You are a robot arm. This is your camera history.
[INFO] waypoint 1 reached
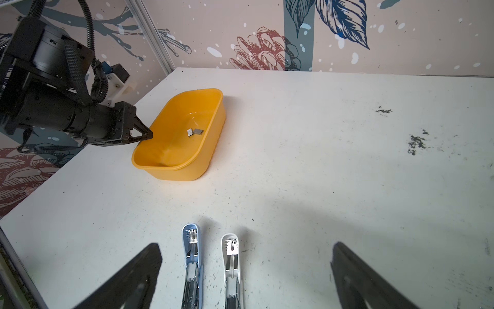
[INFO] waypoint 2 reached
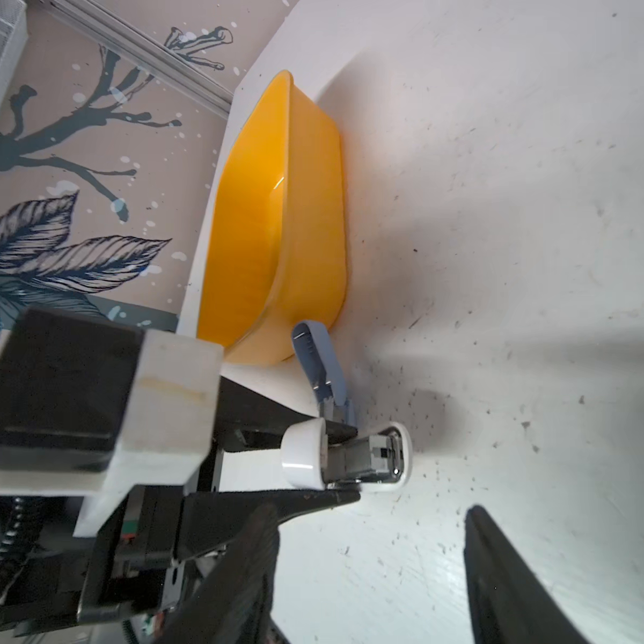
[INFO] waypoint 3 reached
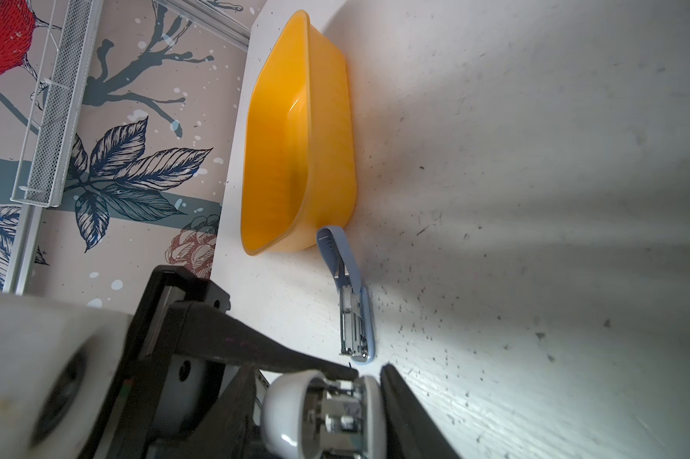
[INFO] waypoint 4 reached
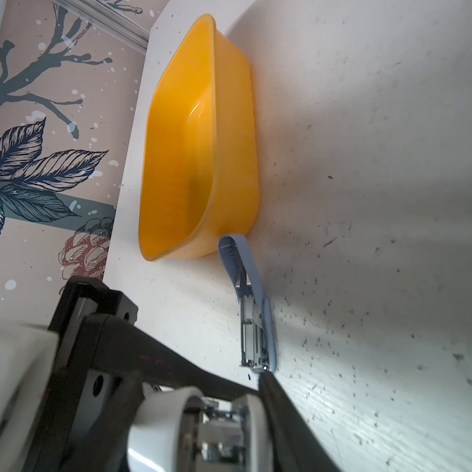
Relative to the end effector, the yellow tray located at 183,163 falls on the left.
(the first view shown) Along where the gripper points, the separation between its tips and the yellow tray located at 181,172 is 225 millimeters.
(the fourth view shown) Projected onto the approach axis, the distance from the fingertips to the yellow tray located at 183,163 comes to 331 millimeters.
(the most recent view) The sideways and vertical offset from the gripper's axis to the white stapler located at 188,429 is 3 millimeters to the left and 1 millimeter down.
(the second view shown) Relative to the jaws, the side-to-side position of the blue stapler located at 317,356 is 34 millimeters to the left.
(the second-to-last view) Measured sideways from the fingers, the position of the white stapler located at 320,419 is 2 millimeters to the right.
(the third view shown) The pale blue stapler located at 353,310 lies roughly 130 millimeters from the fingertips.
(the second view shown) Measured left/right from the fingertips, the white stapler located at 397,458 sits 14 millimeters to the right.
